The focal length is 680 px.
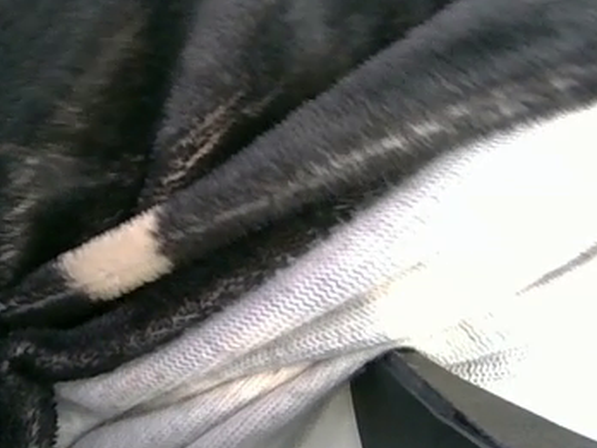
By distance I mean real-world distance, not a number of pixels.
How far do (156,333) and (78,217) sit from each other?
2.5 cm

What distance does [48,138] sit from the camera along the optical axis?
11.3 centimetres

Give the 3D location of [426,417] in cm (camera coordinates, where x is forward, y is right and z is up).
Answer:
(10.2, 1.9, -2.9)

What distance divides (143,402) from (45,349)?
0.064ft

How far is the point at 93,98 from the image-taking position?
115 mm

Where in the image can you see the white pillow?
(590, 215)

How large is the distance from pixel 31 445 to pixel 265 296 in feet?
0.158

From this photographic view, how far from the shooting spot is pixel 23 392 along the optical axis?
11.2 centimetres

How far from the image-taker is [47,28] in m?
0.114

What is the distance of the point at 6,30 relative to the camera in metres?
0.113

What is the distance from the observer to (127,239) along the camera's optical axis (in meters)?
0.111

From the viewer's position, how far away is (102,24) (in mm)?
116

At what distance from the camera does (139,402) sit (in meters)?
0.115

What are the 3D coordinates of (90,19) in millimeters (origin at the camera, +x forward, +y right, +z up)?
(116, -36, 36)

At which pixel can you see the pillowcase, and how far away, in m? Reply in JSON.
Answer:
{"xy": [7, 95], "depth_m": 0.113}
